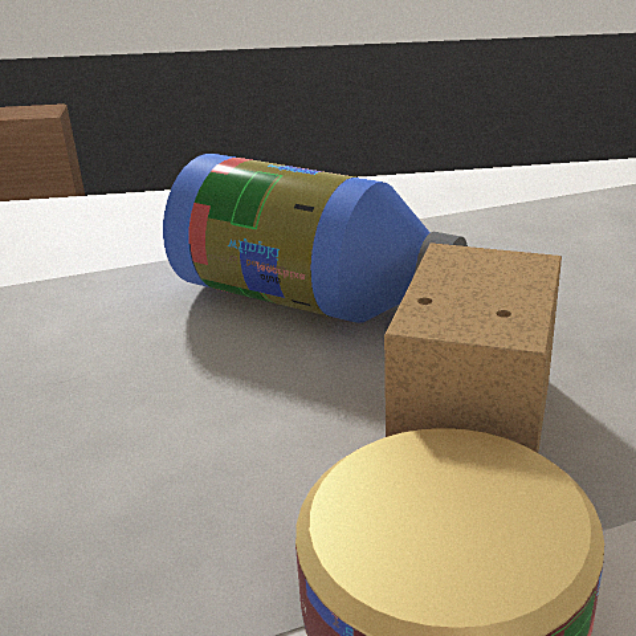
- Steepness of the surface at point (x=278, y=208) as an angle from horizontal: 42°
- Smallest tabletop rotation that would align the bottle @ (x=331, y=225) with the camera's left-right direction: 30°
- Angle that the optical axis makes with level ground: 30°
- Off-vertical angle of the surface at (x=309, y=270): 5°
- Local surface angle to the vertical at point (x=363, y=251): 22°
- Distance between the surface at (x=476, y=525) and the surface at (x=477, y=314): 78 millimetres
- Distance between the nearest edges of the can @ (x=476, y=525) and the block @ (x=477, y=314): 9 millimetres
